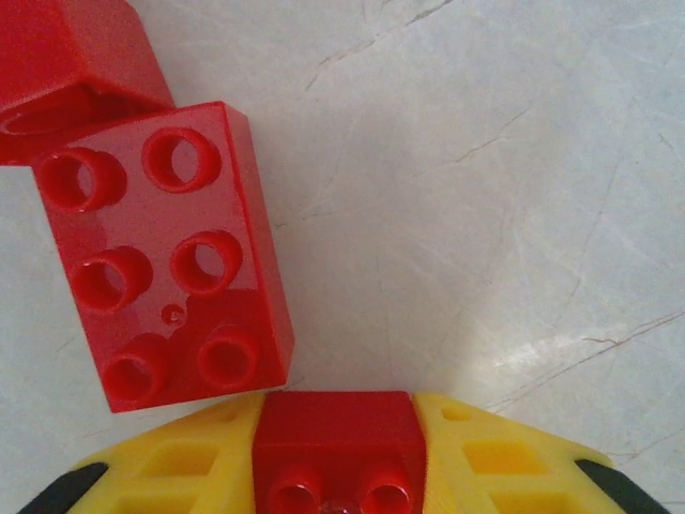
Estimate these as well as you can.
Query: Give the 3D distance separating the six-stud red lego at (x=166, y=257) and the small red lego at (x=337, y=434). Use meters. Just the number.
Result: 0.042
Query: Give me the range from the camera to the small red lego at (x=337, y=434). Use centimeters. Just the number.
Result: 7.4
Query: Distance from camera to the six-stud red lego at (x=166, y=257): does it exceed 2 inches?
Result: Yes
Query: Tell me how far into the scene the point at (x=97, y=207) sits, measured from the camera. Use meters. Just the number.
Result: 0.064
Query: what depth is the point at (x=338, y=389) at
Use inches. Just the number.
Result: 3.7
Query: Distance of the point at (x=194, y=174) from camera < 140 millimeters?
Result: Yes
